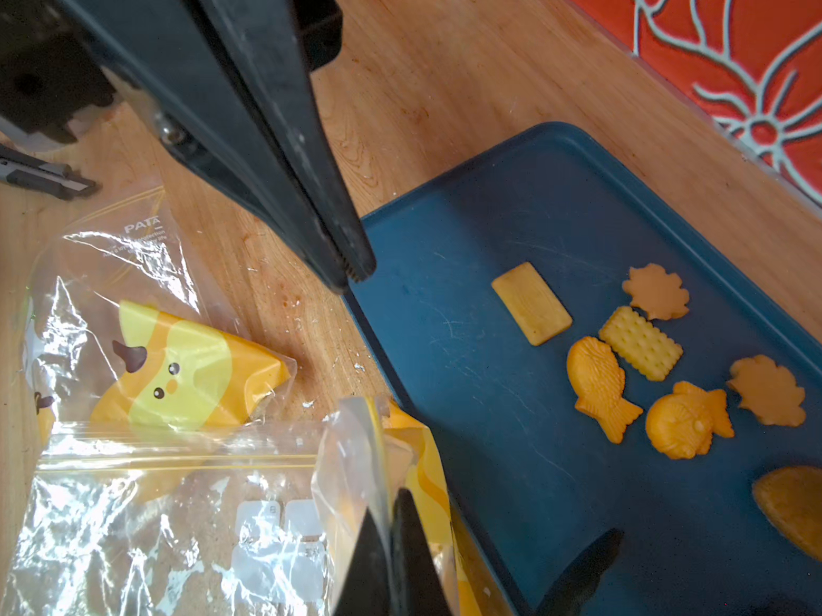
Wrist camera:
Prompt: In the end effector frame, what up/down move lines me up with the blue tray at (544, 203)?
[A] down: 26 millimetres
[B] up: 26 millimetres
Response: B

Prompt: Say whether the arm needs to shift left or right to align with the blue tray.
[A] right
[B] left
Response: A

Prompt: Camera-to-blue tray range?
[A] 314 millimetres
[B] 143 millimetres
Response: A

